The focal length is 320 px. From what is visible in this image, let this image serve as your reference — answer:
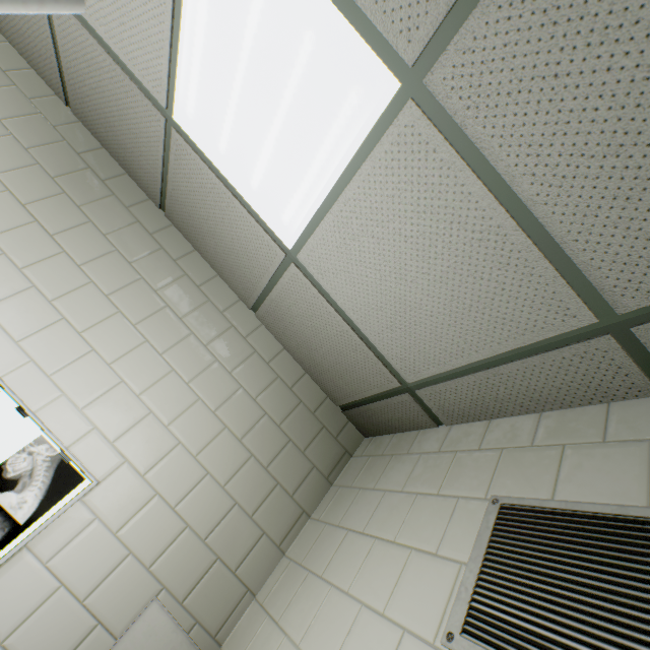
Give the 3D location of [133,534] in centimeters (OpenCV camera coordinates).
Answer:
(-100, 110, 170)

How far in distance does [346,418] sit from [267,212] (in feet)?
5.28

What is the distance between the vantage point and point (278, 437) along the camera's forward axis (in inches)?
87.7

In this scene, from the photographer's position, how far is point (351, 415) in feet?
8.04

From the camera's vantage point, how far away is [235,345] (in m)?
2.32

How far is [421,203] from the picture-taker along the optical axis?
47.3 inches

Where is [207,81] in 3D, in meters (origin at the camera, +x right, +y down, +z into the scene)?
(-0.53, -1.11, 1.48)

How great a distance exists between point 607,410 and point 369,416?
138 cm

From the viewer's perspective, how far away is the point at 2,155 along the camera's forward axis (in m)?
2.07

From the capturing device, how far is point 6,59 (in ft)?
7.60

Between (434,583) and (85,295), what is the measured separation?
232 cm

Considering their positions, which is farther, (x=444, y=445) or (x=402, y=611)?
(x=444, y=445)

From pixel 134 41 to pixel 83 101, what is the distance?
36.5 inches

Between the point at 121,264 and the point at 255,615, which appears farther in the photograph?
the point at 121,264

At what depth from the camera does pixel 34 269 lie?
1.93m

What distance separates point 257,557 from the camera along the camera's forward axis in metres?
1.92

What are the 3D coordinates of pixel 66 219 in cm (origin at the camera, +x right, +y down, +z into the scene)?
(-168, -68, 211)

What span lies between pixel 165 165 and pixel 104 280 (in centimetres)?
84

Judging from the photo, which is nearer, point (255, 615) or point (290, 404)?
point (255, 615)

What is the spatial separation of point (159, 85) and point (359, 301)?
1.52 m

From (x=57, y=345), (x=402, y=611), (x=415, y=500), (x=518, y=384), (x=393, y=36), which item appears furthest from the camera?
(x=57, y=345)

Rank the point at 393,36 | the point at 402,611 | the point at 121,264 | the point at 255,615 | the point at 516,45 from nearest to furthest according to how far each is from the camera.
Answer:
the point at 516,45
the point at 393,36
the point at 402,611
the point at 255,615
the point at 121,264

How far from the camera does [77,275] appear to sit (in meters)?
2.02
